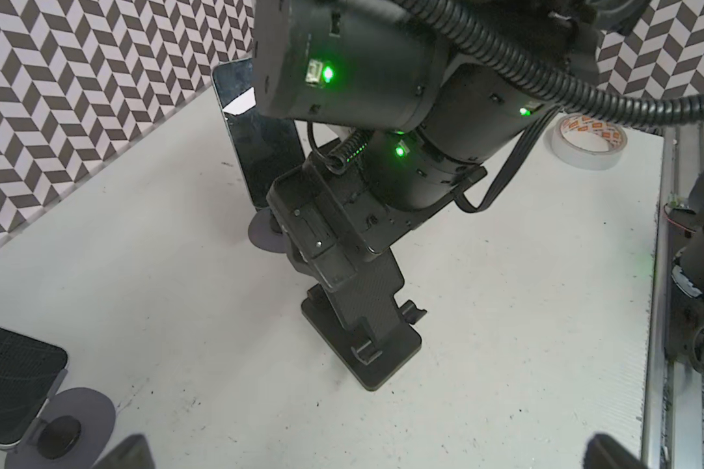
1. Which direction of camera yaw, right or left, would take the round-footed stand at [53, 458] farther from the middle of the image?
right
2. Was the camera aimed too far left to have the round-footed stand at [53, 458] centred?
no
